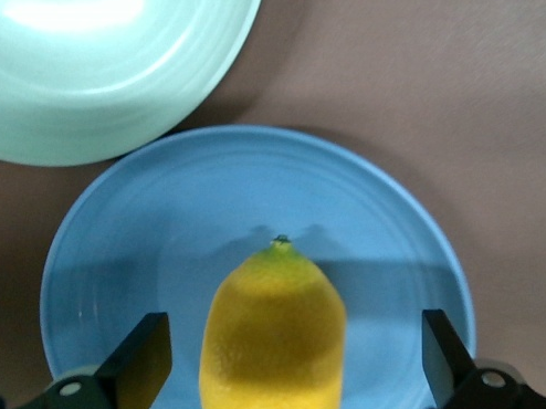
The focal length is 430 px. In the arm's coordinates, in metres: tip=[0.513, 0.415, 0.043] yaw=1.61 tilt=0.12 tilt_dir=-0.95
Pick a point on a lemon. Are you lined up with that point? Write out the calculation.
Lemon: pixel (274, 329)
Going straight down, the gripper lands at: (297, 316)
Gap right in the image ≈ -0.007 m
Gap up in the image ≈ -0.001 m
Image right, in the arm's axes = (cos(yaw), sin(yaw)) = (cos(1.61), sin(1.61)) = (-0.039, 0.999)
Image up, in the arm's axes = (-sin(yaw), cos(yaw)) = (-0.999, -0.039)
Move = gap right × image right + gap up × image up = -0.007 × (-0.039, 0.999) + (-0.001) × (-0.999, -0.039) = (0.001, -0.007) m
Goal = tip + move = (0.513, 0.415) + (0.001, -0.007) = (0.514, 0.408) m
Length of the move = √(0.001² + (-0.007)²) = 0.007 m
Lined up (within 0.02 m)? 0.007 < 0.02, so yes
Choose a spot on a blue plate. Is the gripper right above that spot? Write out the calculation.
Blue plate: pixel (174, 217)
Going straight down, the gripper lands at: (297, 316)
Gap right in the image ≈ -0.063 m
Gap up in the image ≈ 0.026 m
Image right, in the arm's axes = (cos(yaw), sin(yaw)) = (cos(1.61), sin(1.61)) = (-0.039, 0.999)
Image up, in the arm's axes = (-sin(yaw), cos(yaw)) = (-0.999, -0.039)
Move = gap right × image right + gap up × image up = -0.063 × (-0.039, 0.999) + 0.026 × (-0.999, -0.039) = (-0.024, -0.064) m
Goal = tip + move = (0.513, 0.415) + (-0.024, -0.064) = (0.489, 0.351) m
Length of the move = √((-0.024)² + (-0.064)²) = 0.068 m
Lined up (within 0.02 m)? 0.068 ≥ 0.02, so no
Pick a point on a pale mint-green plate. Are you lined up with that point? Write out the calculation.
Pale mint-green plate: pixel (115, 3)
Going straight down, the gripper lands at: (297, 316)
Gap right in the image ≈ -0.082 m
Gap up in the image ≈ 0.123 m
Image right, in the arm's axes = (cos(yaw), sin(yaw)) = (cos(1.61), sin(1.61)) = (-0.039, 0.999)
Image up, in the arm's axes = (-sin(yaw), cos(yaw)) = (-0.999, -0.039)
Move = gap right × image right + gap up × image up = -0.082 × (-0.039, 0.999) + 0.123 × (-0.999, -0.039) = (-0.120, -0.087) m
Goal = tip + move = (0.513, 0.415) + (-0.120, -0.087) = (0.393, 0.328) m
Length of the move = √((-0.120)² + (-0.087)²) = 0.148 m
Lined up (within 0.02 m)? 0.148 ≥ 0.02, so no
